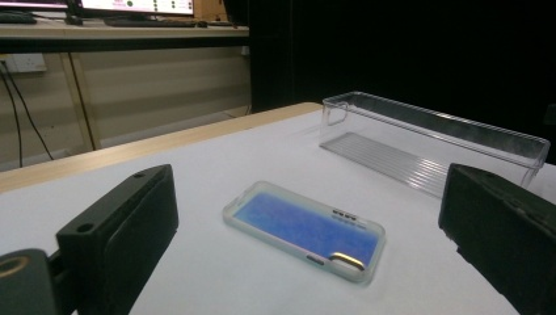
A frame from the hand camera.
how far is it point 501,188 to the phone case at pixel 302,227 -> Approximately 0.210 meters.
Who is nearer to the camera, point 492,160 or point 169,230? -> Point 169,230.
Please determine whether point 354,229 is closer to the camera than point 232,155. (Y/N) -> Y.
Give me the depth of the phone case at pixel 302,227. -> Approximately 0.273 meters.
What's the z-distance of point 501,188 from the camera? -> Approximately 0.076 meters.
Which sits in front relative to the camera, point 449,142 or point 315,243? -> Point 315,243.
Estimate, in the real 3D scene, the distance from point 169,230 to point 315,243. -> Approximately 0.192 meters.
